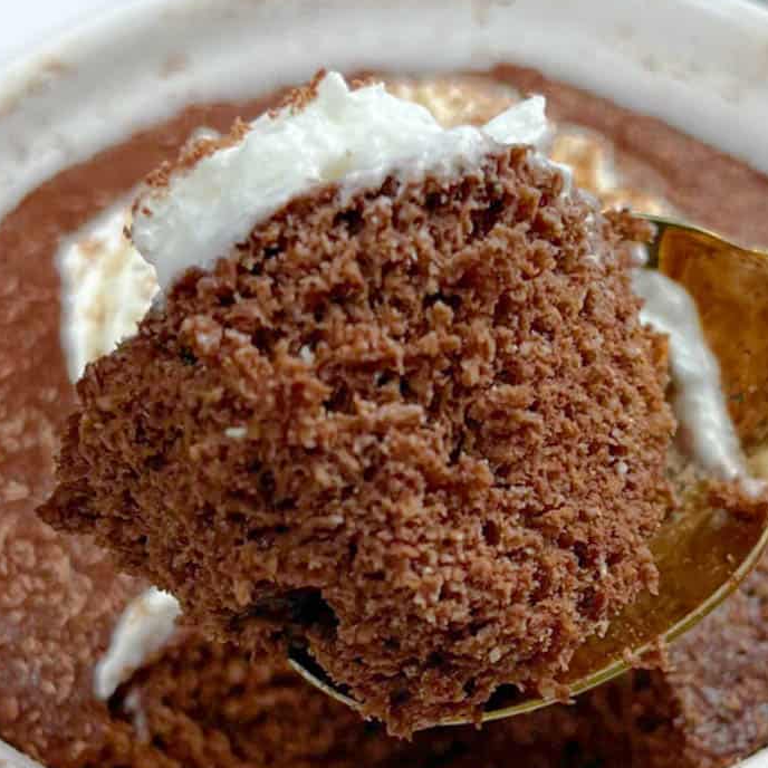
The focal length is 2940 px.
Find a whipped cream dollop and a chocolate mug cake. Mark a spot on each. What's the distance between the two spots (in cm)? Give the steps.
Whipped cream dollop: pixel (310, 163), depth ≈ 19.9 cm
Chocolate mug cake: pixel (253, 710), depth ≈ 22.8 cm
Gap in the image plane ≈ 4.1 cm
Depth gap = 22.8 - 19.9 = 2.9 cm
Straight-line distance = √(gap in the image plane² + depth gap²) = √(4.1² + 2.9²) = 5.0 cm
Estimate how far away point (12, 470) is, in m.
0.235
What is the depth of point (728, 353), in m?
0.232
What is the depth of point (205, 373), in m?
0.195
